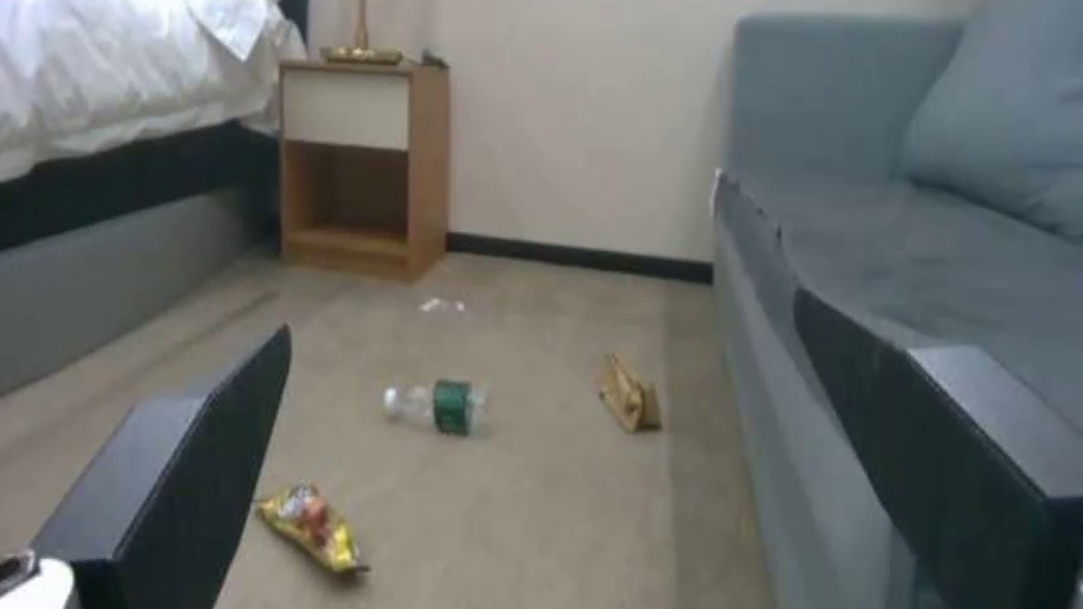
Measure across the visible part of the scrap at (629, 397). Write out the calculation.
Physical span ≈ 15.7 cm
Edge pixels: (602, 366), (657, 429)
Span in pixels = √((657 − 602)² + (429 − 366)²) = 84 px
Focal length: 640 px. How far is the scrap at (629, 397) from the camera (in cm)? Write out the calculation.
Depth = focal length × physical span / span in pixels = 640 × 15.7 / 84 = 119.6 cm
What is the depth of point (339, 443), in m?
1.01
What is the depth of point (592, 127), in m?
1.88
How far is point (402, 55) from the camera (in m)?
1.82
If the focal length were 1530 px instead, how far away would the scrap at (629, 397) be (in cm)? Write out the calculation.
Depth = focal length × physical span / span in pixels = 1530 × 15.7 / 84 = 286.0 cm
